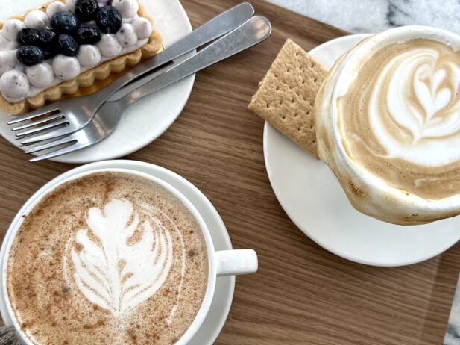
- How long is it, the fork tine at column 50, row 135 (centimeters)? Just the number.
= 3.7
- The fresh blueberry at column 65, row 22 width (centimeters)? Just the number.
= 1.7
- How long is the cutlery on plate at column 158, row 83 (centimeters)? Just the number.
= 17.8
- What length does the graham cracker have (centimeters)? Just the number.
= 6.7
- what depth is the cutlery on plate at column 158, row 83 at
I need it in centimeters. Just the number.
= 47.7
